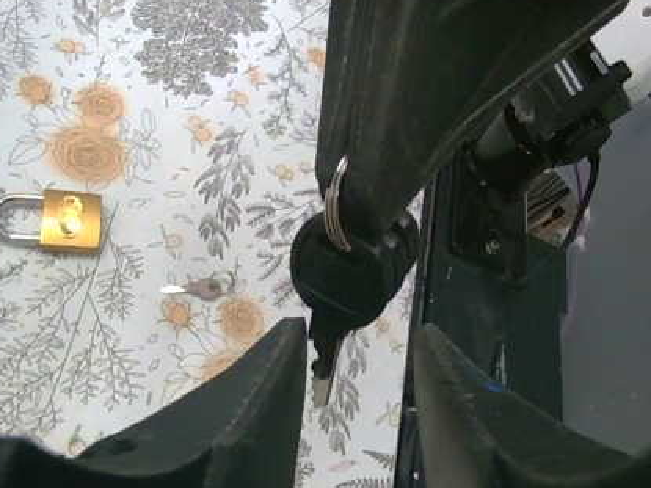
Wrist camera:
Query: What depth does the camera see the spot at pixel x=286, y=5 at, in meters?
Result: About 0.535 meters.
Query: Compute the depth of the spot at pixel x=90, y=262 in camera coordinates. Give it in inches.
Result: That's 14.3 inches.
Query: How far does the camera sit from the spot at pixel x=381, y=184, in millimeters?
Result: 107 millimeters from the camera.
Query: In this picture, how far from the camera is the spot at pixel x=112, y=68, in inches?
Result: I'd estimate 17.1 inches.
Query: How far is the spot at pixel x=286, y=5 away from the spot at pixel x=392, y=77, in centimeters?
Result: Looks like 46.9 centimeters.
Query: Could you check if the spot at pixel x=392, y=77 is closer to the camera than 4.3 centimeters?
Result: no
